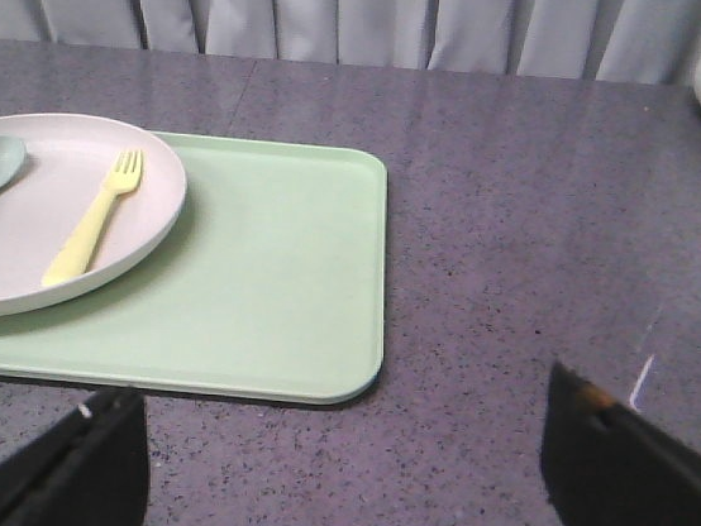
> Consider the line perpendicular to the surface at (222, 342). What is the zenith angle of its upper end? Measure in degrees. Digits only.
1
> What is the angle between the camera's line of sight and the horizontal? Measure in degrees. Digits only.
39
